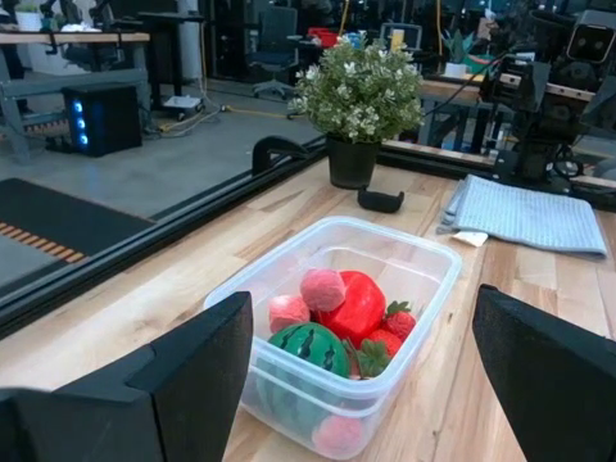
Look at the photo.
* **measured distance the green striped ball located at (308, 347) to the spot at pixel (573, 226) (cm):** 47.4
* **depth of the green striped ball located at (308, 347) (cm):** 25.1
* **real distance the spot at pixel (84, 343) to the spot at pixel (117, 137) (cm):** 348.1
